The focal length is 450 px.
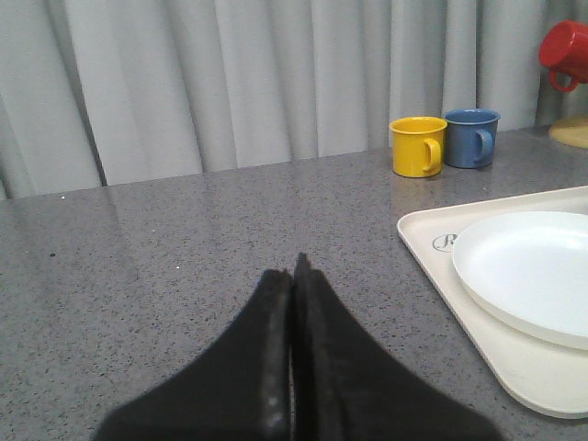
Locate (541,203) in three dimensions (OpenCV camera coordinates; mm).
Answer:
(281, 4, 518)

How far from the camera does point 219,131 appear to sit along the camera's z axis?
28.51 inches

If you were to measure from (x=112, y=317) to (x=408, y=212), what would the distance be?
34.0 cm

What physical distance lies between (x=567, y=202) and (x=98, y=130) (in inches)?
25.02

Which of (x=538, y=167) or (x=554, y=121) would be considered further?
(x=554, y=121)

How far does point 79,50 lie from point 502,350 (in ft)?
2.07

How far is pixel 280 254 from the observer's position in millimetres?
480

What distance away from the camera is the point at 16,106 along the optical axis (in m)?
0.65

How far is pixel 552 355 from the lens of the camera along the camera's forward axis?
31.8cm

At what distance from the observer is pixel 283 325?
9.0 cm

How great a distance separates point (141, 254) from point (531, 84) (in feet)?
2.17

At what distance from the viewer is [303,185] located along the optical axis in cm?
65.1

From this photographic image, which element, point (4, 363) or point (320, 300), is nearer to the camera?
point (320, 300)

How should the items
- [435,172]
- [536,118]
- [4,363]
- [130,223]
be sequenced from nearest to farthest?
[4,363] → [130,223] → [435,172] → [536,118]

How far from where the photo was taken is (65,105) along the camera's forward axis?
2.183 feet

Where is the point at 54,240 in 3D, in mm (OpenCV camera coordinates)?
(-299, 50, 565)

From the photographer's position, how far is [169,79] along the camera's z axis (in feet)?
2.19

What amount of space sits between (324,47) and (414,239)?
0.35 meters

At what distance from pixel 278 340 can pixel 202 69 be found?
2.146 feet

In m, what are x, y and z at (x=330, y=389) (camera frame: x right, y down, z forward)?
(0.005, 0.029, 0.069)

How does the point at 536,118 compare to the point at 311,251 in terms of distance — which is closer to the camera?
the point at 311,251

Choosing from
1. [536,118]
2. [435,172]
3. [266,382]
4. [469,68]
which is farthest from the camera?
[536,118]

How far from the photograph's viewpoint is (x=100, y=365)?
35.7 centimetres
